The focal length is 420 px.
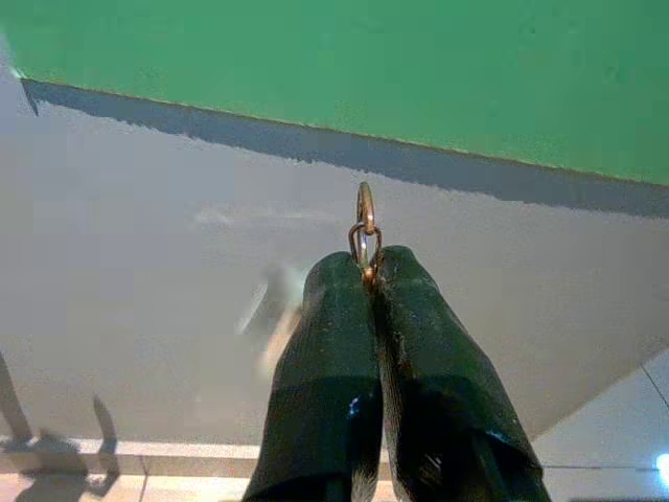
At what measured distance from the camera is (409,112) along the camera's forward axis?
0.293 metres

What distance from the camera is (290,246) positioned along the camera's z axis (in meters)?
0.379

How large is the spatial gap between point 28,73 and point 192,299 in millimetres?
231

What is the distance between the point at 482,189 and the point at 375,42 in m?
0.150

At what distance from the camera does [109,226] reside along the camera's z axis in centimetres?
35.3

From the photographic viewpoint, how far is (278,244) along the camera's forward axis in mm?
377

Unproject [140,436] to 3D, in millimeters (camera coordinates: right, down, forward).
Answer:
(-300, 296, 661)

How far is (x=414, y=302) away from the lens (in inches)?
2.89

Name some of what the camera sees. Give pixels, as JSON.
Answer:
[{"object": "brass key ring", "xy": [365, 224]}]

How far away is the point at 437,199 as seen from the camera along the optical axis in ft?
1.149

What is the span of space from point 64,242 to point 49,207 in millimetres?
38

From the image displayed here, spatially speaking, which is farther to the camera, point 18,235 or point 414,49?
point 18,235

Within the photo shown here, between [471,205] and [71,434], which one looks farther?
[71,434]

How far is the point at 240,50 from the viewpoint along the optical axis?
0.855 feet

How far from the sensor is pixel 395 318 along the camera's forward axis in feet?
0.235

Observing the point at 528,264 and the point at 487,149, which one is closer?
the point at 487,149

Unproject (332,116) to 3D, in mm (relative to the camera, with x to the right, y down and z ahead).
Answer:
(-1, -88, 293)
